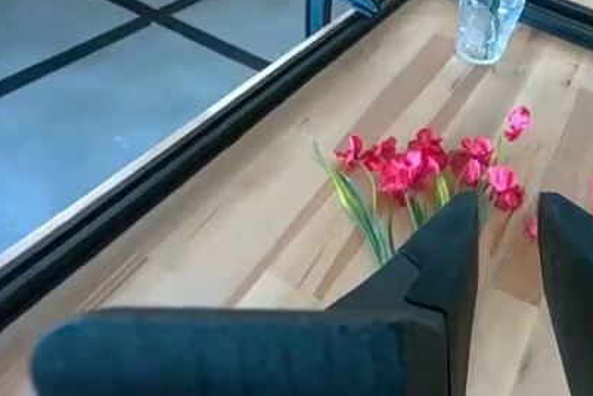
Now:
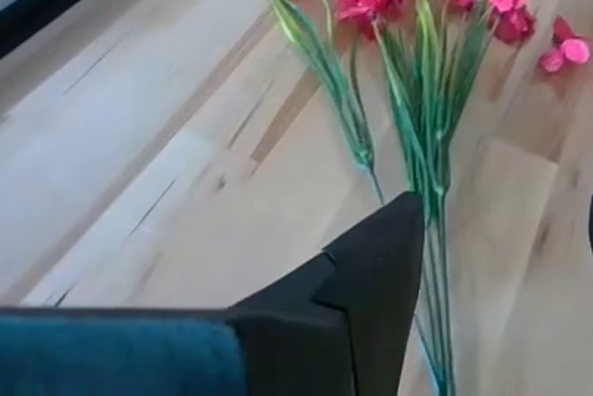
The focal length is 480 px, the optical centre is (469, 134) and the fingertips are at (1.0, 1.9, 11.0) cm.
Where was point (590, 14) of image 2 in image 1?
[566, 185]
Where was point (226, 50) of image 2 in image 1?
[298, 212]
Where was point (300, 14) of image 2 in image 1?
[352, 185]
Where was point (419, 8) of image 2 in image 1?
[439, 185]
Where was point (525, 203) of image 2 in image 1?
[513, 338]
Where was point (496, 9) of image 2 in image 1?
[494, 188]
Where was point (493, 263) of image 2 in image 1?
[487, 386]
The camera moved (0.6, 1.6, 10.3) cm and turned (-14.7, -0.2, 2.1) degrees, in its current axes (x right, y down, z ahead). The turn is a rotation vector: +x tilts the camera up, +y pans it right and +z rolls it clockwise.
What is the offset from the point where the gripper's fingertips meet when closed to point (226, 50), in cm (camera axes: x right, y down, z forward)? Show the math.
Match in image 1: (298, 212)
Lens distortion: small
Corrected for the turn = (298, 212) rotated by (14.7, 0.2, -2.1) degrees = (302, 94)
Parallax in x = 302 - 226 = 76 px
Pixels from centre = 302 - 469 = -167 px
Depth = (focal length * move right - pixels from centre * move ahead) / parallax = (480 * 0.6 - (-167) * 10.3) / 76 = (288 - (-1720.1)) / 76 = 2008.1 / 76 = 26.4 cm
Right of the camera = (x - centre x) * depth / focal length = (226 - 469) * 26.4 / 480 = -13.4 cm
Down from the camera = (y - centre y) * depth / focal length = (50 - 134) * 26.4 / 480 = -4.6 cm
Offset = (right, down, depth) - fingertips = (-13.4, -4.6, 26.4) - (1.0, 1.9, 11.0) = (-14.4, -6.5, 15.4) cm
Would the fingertips close on that exact spot? no
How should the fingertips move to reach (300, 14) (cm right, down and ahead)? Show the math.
Match in image 1: (352, 185)
Lens distortion: small
Corrected for the turn = (352, 185) rotated by (14.7, 0.2, -2.1) degrees = (353, 65)
Parallax in x = 353 - 300 = 53 px
Pixels from centre = 353 - 469 = -116 px
Depth = (focal length * move right - pixels from centre * move ahead) / parallax = (480 * 0.6 - (-116) * 10.3) / 53 = (288 - (-1194.8)) / 53 = 1482.8 / 53 = 28.0 cm
Right of the camera = (x - centre x) * depth / focal length = (300 - 469) * 28.0 / 480 = -9.9 cm
Down from the camera = (y - centre y) * depth / focal length = (14 - 134) * 28.0 / 480 = -7.0 cm
Offset = (right, down, depth) - fingertips = (-9.9, -7.0, 28.0) - (1.0, 1.9, 11.0) = (-10.9, -8.9, 17.0) cm
Would the fingertips close on that exact spot? no
